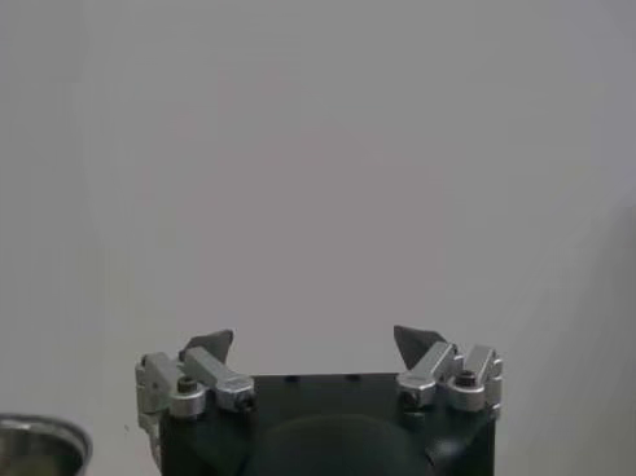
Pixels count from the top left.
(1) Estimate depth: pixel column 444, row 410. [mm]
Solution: The depth is 153 mm.
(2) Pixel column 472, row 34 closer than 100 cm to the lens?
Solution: Yes.
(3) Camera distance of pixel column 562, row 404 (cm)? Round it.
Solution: 56 cm, roughly.
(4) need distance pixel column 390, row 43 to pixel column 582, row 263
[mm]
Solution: Around 403 mm, point to point.
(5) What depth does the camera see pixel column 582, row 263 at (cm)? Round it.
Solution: Close to 58 cm.
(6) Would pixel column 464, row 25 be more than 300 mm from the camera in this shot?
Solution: Yes.
